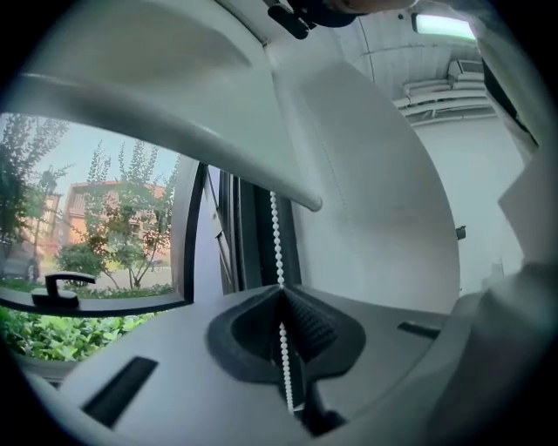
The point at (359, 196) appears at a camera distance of 163 mm.
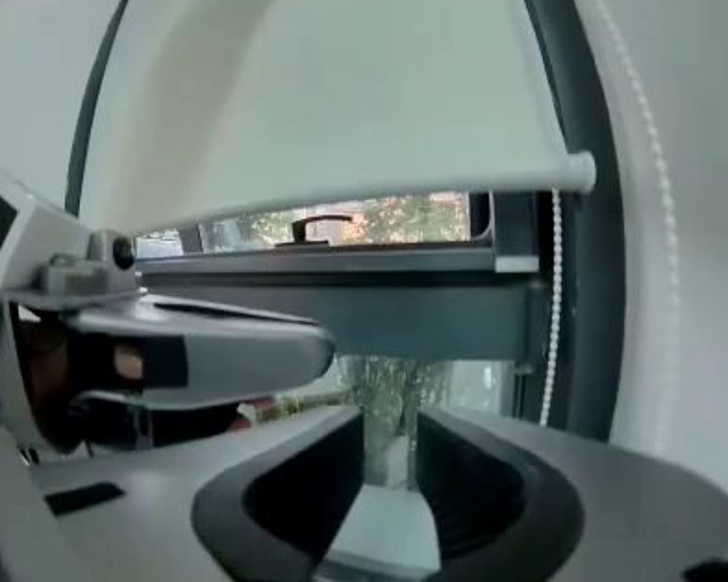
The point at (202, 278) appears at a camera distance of 303 mm.
